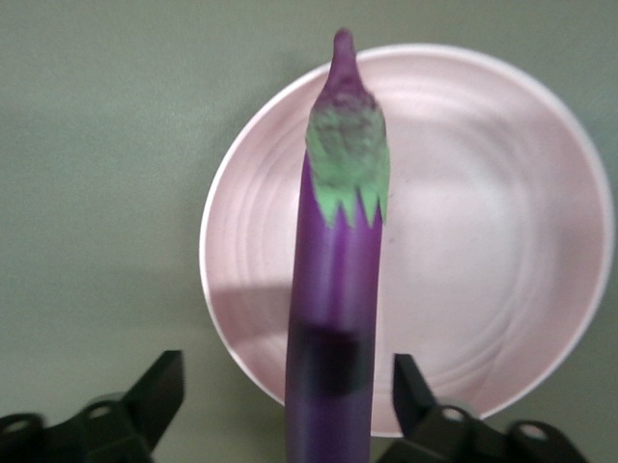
Input: Is the horizontal gap from the plate at (498, 238) to the right edge bigger than half the image width?
Output: no
Input: Would the plate at (498, 238) mostly fit inside a crop of the image's left half?
Output: no
